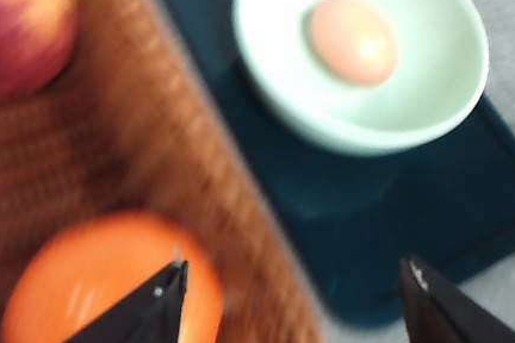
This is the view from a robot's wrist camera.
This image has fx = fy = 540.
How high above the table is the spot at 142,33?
It's 6.3 cm up.
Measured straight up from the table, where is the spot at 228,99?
Its height is 0.0 cm.
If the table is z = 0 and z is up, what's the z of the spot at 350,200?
Its height is 0.0 cm.
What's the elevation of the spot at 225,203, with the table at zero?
Its height is 6.1 cm.
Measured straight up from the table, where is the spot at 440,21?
It's 3.8 cm up.
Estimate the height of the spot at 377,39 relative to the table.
It's 2.1 cm up.
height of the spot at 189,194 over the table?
Its height is 4.6 cm.
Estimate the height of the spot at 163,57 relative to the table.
Its height is 6.4 cm.
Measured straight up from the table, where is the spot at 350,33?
Its height is 1.9 cm.
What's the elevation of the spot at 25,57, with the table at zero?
Its height is 5.5 cm.
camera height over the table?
It's 27.3 cm up.
